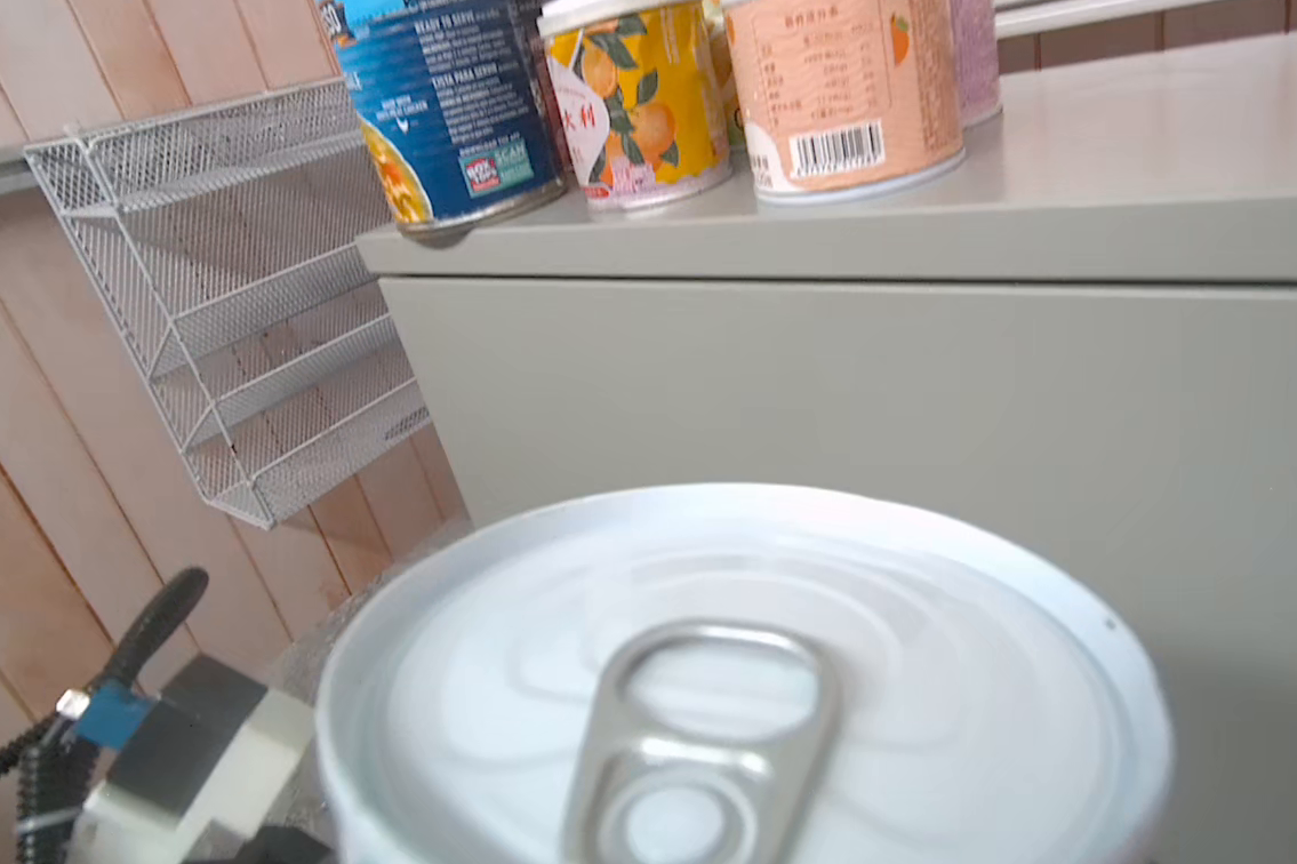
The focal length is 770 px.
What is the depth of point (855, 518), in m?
0.100
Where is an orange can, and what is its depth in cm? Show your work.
Location: (841, 37)
Endpoints: (739, 95), (953, 59)
Apparent span = √((953 - 739)² + (95 - 59)²) = 217 px
Physical span ≈ 6.7 cm
Distance = focal length · physical span / apparent span = 770 · 6.7 / 217 = 23.8 cm
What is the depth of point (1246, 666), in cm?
21.7
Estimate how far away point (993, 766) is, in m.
0.067
